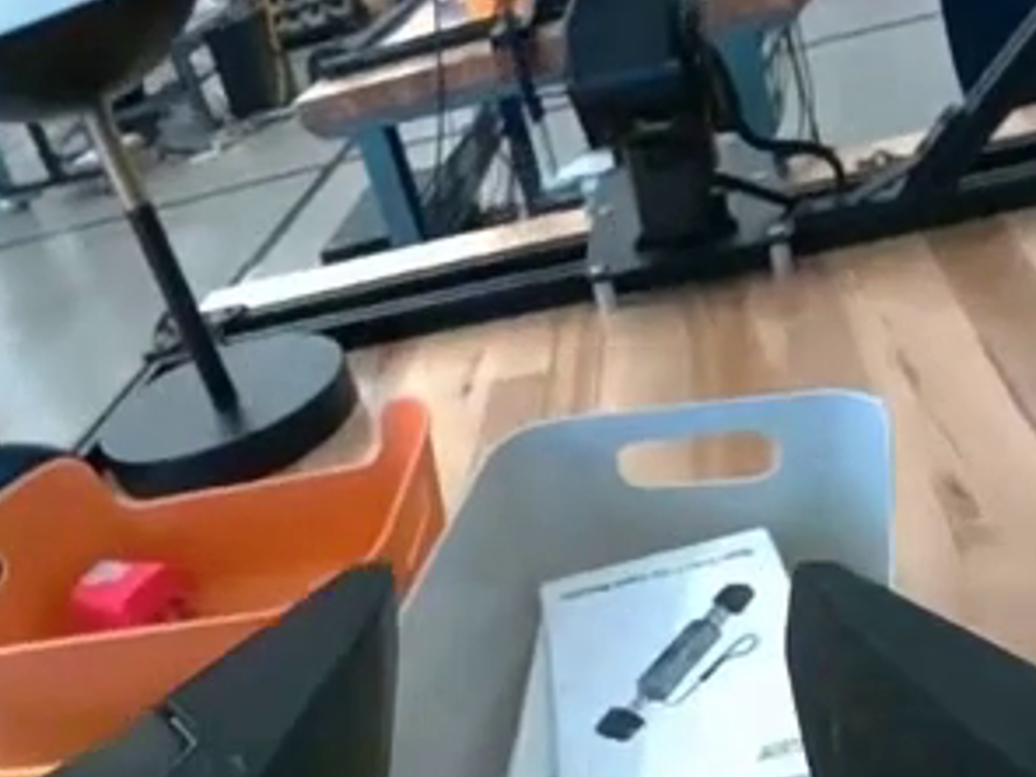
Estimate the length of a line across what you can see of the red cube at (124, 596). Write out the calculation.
True span ≈ 4.9 cm
Edge pixels: (71, 596), (187, 596)
Apparent span = 187 - 71 = 116 px
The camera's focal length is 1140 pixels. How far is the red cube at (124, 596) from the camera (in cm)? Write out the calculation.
Distance = focal length × true span / apparent span = 1140 × 4.9 / 116 = 48.2 cm
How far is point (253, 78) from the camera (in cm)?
540.3
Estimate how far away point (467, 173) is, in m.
2.142
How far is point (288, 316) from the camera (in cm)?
81.9
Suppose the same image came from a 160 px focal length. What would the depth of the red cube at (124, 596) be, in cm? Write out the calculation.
Distance = focal length × true span / apparent span = 160 × 4.9 / 116 = 6.8 cm
